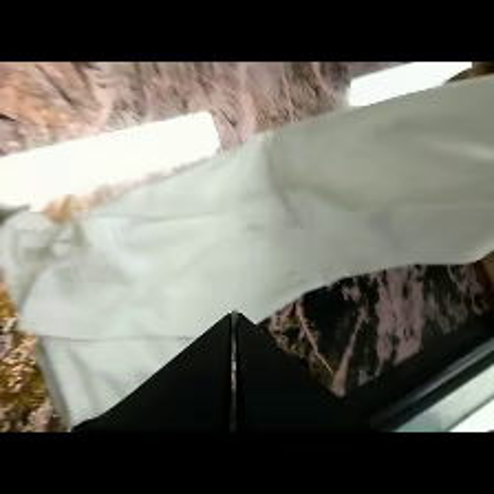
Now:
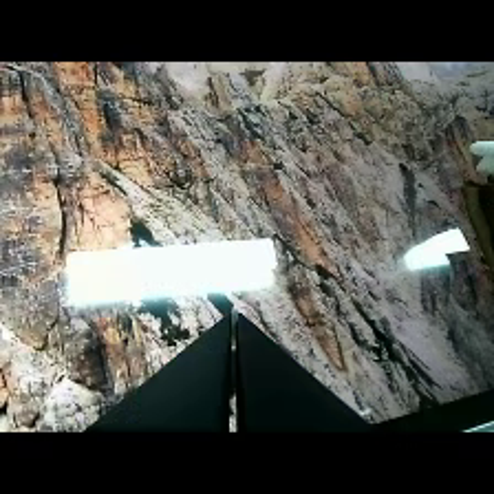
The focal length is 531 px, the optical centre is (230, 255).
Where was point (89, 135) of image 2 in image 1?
out of view
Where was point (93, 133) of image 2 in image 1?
out of view
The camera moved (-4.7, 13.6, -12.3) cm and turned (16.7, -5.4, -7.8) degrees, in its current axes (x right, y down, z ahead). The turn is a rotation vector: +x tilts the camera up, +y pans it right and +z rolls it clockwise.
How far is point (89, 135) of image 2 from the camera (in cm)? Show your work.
Same point in image 1: out of view, so can't triangulate
Depth by eye ≈ 54.5 cm
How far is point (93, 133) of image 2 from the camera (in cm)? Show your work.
Same point in image 1: out of view, so can't triangulate
Depth by eye ≈ 54.7 cm
